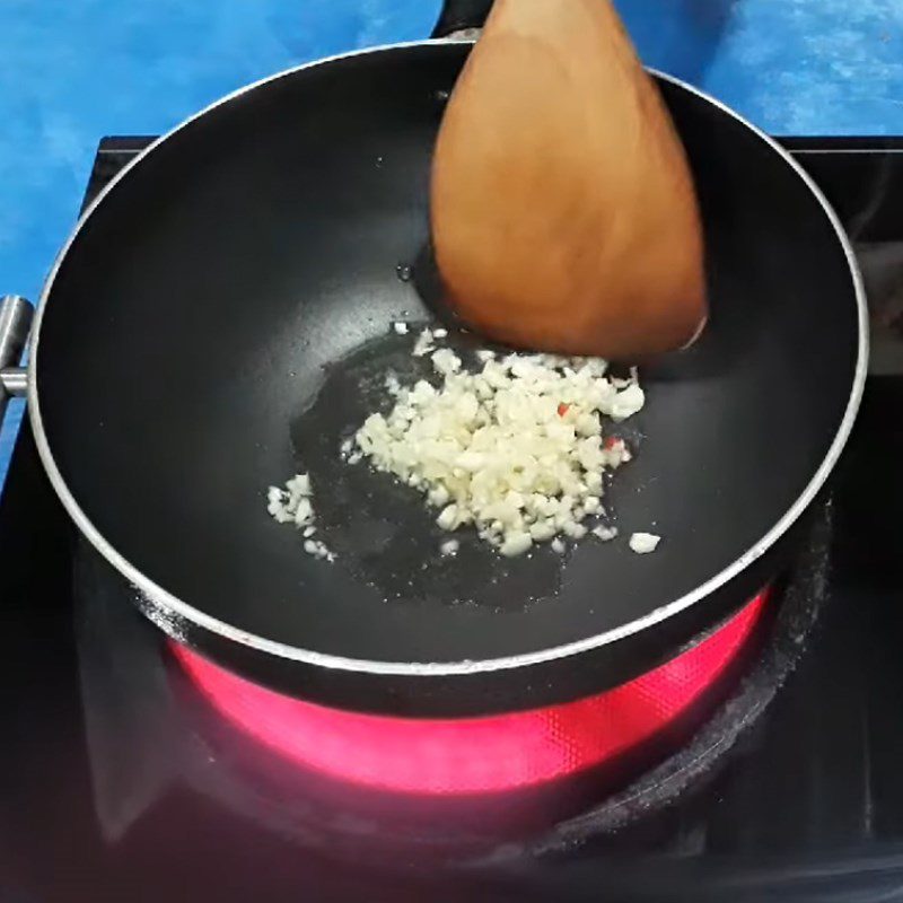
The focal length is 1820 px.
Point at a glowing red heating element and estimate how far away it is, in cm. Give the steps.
Pixel: (474, 737)
Edge pixels: (230, 719), (727, 665)
Apparent size = sqrt((727 - 230)**2 + (719 - 665)**2) = 500 px
Physical size ~ 16.9 cm
Distance from the camera = focal length * physical size / apparent size = 1820 * 16.9 / 500 = 61.5 cm
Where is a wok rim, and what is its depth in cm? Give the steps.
Pixel: (191, 615)
Edge pixels: (50, 480), (857, 412)
Apparent size = sqrt((857 - 50)**2 + (480 - 412)**2) = 810 px
Physical size ~ 25.1 cm
Distance from the camera = focal length * physical size / apparent size = 1820 * 25.1 / 810 = 56.4 cm
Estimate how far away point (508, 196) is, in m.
0.683
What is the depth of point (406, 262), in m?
0.779
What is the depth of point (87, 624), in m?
0.661
